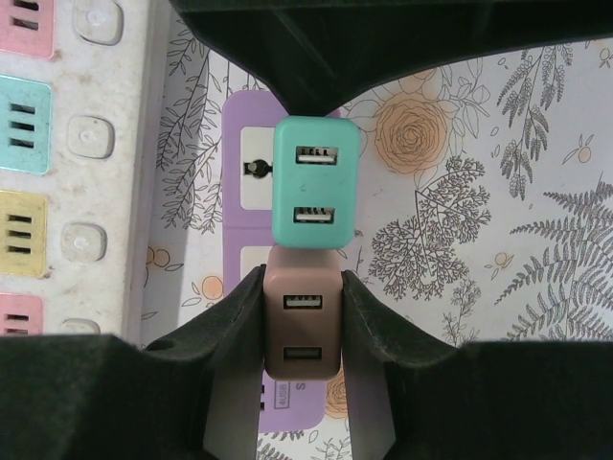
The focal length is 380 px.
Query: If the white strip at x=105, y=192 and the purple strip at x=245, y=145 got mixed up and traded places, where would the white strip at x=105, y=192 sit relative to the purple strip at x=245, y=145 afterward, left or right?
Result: Right
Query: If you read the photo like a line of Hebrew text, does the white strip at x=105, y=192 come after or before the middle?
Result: After
